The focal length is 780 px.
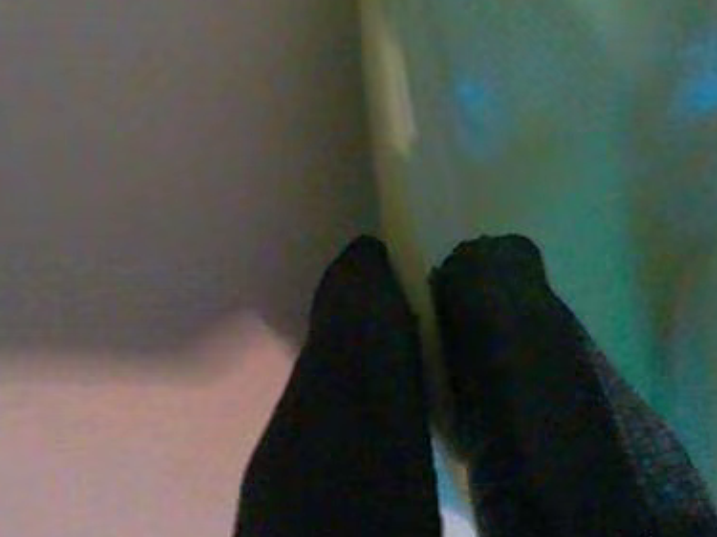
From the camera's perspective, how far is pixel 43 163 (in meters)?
0.088

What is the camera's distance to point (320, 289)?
8.3 centimetres

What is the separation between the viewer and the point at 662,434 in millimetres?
68

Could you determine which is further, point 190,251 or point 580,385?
point 190,251

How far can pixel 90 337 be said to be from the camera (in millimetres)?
90

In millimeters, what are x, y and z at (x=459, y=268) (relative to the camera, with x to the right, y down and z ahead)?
(11, 0, 85)

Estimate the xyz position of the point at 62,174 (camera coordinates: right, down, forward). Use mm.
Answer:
(-34, -11, 89)

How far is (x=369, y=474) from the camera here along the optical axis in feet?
0.212

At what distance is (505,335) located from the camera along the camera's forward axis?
2.94 inches

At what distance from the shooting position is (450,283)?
0.275ft

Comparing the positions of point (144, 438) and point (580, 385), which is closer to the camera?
point (580, 385)

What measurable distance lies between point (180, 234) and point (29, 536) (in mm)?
38

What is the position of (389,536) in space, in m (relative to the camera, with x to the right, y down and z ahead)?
(0.002, 0.021, 0.062)

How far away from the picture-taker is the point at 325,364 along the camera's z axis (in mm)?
72

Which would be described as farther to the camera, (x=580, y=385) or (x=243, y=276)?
(x=243, y=276)

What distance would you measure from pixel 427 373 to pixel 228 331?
3.0 cm

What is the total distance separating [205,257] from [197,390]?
0.017 meters

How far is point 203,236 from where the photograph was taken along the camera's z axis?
98 mm

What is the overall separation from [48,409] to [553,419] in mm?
55

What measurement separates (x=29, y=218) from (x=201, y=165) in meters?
0.022
